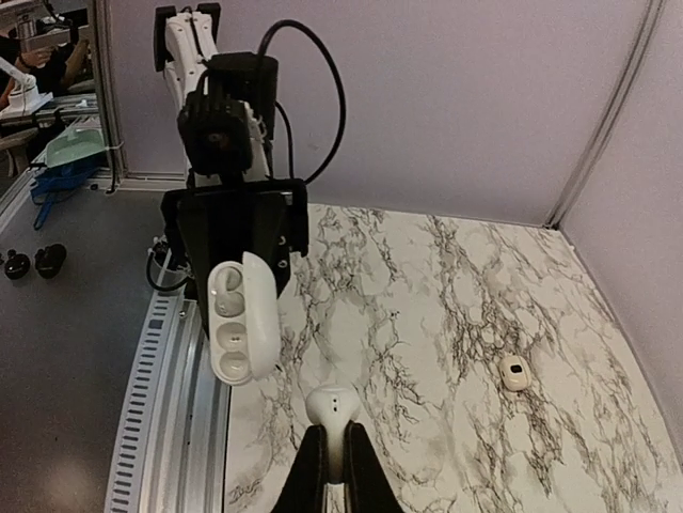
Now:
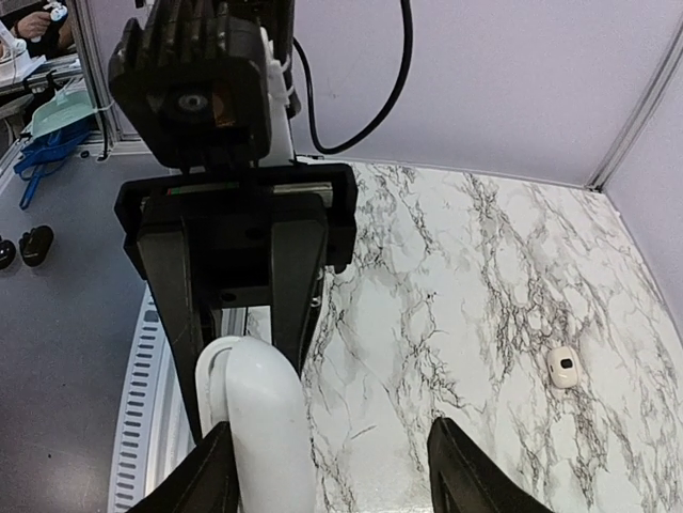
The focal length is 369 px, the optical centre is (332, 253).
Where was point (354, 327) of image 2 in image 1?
[328, 337]
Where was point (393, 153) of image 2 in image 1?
[365, 199]
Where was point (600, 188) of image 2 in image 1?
[556, 226]
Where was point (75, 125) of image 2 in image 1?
[86, 160]
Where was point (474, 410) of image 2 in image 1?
[433, 407]
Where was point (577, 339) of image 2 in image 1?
[528, 351]
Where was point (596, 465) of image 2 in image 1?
[551, 458]
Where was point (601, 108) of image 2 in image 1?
[552, 153]
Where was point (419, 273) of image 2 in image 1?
[385, 296]
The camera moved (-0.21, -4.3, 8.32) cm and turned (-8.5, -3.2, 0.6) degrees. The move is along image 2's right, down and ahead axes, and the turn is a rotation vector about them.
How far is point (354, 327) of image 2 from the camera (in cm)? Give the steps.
Match in image 1: (328, 337)
Lens distortion: small
With the camera's turn undone = (328, 337) rotated by (8.5, 3.2, -0.6) degrees = (349, 281)
Shift in y = 281 − 327 = -46 px
Pixels from centre = 281 − 253 = 28 px
Depth = (focal length × move down − pixels from centre × move ahead) / shift = (369 × (-4.3) − 28 × 8.32) / (-46) = (-1586.7 − 232.96) / (-46) = -1819.66 / (-46) = 39.6 cm
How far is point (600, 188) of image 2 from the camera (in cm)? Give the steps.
Match in image 1: (556, 226)
Lens distortion: too large to triangulate
Estimated depth ≈ 68.7 cm
